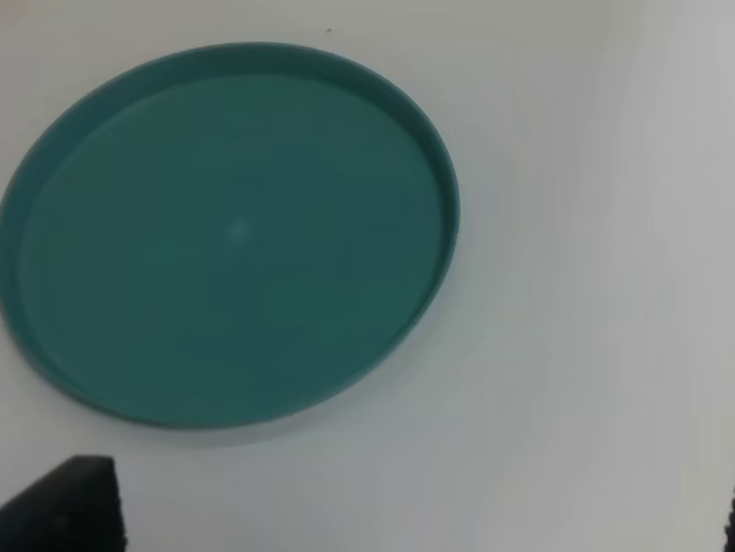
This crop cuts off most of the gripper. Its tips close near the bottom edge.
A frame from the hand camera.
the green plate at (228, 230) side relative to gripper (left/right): left
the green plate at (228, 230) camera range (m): 0.44
